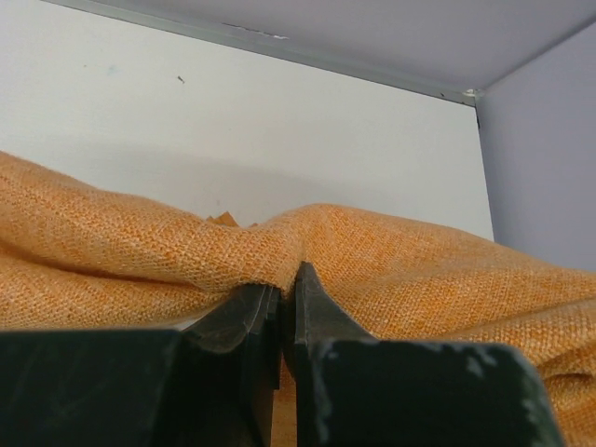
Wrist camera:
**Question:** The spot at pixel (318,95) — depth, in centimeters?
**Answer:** 58.5 centimeters

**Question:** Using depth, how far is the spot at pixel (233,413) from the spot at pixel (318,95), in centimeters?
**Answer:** 57.7 centimeters

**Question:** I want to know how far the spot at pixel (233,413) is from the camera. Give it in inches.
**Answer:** 2.5 inches

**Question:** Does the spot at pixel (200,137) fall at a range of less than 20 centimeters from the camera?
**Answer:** no

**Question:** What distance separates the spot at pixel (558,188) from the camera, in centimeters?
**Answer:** 61.4 centimeters

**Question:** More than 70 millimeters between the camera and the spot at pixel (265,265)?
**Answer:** yes

